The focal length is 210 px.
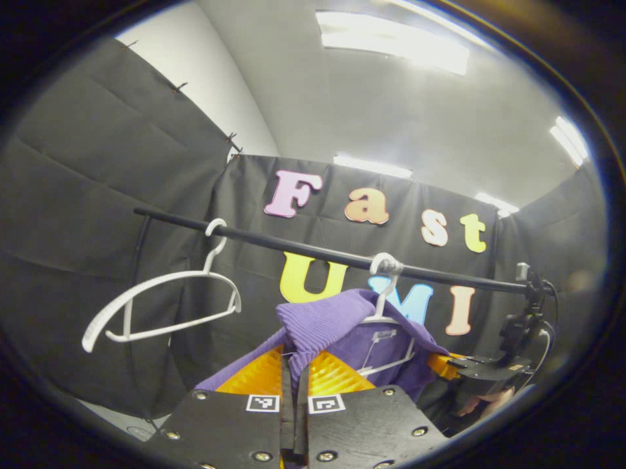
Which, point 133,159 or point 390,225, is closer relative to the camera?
point 133,159

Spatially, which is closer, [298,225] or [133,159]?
[133,159]

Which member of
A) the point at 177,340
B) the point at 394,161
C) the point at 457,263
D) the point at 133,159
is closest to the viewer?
the point at 133,159

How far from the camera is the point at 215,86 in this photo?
3.591 feet

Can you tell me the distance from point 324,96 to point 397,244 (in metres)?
1.83

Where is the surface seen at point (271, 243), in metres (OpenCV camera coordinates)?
(-0.058, 0.014, 0.286)

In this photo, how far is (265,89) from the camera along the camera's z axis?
166.4 centimetres

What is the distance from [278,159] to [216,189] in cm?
44.2

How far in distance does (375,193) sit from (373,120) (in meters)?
1.49

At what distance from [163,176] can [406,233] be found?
1.25 meters

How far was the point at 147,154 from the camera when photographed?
63.3 cm

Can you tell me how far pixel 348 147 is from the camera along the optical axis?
103.12 inches

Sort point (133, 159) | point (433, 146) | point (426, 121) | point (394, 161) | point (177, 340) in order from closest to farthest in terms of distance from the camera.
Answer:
point (133, 159)
point (177, 340)
point (426, 121)
point (433, 146)
point (394, 161)

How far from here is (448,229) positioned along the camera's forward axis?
1037 mm

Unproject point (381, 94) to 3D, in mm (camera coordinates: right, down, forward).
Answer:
(722, -1522, 1503)

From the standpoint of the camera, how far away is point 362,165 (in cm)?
298.3

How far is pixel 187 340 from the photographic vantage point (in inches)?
28.19

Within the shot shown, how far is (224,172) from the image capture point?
1.16 meters

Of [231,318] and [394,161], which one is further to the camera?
[394,161]

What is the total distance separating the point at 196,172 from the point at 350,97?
172.0 centimetres

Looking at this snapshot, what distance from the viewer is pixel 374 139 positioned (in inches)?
90.78

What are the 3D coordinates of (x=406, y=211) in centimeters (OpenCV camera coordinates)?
(52.5, -14.6, 107.6)

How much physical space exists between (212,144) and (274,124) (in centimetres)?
163.1
